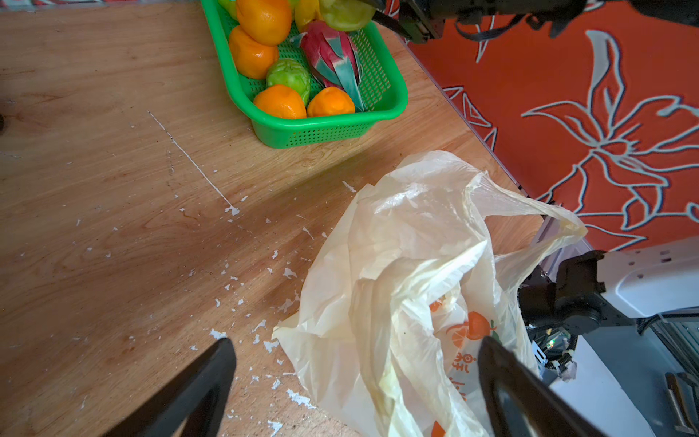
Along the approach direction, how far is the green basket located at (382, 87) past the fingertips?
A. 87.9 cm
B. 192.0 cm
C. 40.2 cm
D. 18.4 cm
C.
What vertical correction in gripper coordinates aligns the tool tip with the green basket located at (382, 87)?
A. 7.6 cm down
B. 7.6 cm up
B.
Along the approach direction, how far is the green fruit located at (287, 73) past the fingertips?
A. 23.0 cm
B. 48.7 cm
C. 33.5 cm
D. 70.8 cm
C.
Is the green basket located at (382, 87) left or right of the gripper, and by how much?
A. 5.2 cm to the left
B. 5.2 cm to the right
B.
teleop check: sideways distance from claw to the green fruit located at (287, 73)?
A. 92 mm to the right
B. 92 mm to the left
B.
